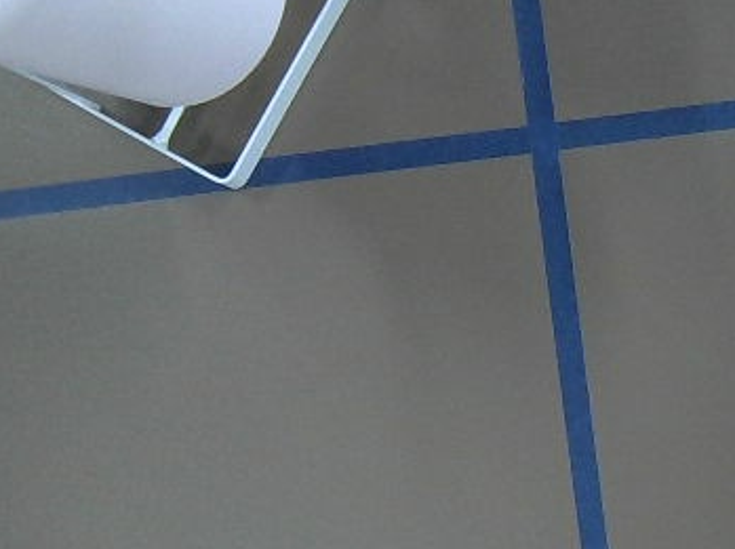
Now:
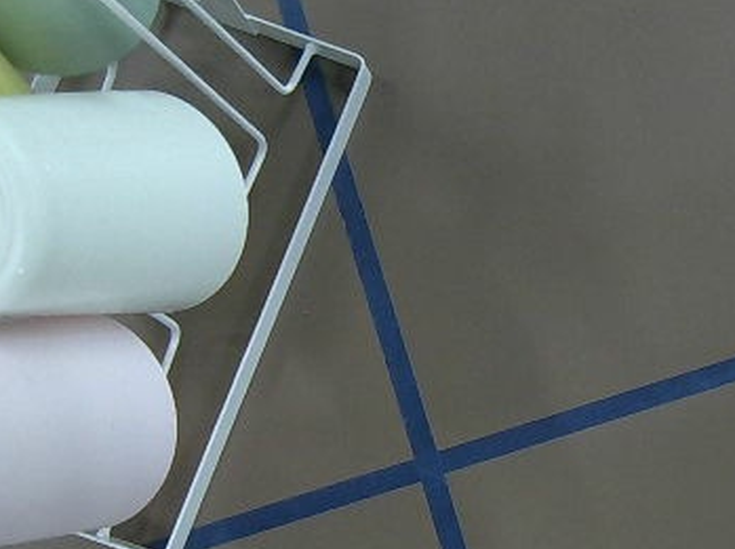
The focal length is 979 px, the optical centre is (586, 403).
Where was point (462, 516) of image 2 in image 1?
[571, 201]
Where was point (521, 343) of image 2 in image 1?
[674, 13]
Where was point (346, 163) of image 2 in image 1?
out of view
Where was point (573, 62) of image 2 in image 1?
out of view
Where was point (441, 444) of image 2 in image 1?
[561, 115]
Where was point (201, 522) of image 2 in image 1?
[273, 152]
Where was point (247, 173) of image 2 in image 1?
out of view
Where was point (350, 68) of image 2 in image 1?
out of view
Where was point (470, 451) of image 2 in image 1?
[593, 128]
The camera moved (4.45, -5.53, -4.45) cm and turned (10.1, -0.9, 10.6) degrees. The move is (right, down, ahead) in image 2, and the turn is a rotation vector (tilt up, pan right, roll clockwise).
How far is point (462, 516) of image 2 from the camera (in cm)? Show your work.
Match in image 1: (571, 201)
Lens distortion: small
Corrected for the turn = (571, 201) rotated by (-10.1, 0.9, -10.6) degrees = (566, 380)
Disparity in y = 380 - 516 = -136 px
Pixels from centre = 380 - 403 = -23 px
Depth = (focal length * move down - pixels from centre * move ahead) / disparity = (979 * (-5.53) - (-23) * (-4.45)) / (-136) = (-5413.87 - 102.35) / (-136) = -5516.22 / (-136) = 40.6 cm
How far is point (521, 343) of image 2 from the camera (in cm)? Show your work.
Match in image 1: (674, 13)
Lens distortion: small
Corrected for the turn = (674, 13) rotated by (-10.1, 0.9, -10.6) degrees = (630, 190)
Disparity in y = 190 - 343 = -153 px
Pixels from centre = 190 - 403 = -213 px
Depth = (focal length * move down - pixels from centre * move ahead) / disparity = (979 * (-5.53) - (-213) * (-4.45)) / (-153) = (-5413.87 - 947.85) / (-153) = -6361.72 / (-153) = 41.6 cm
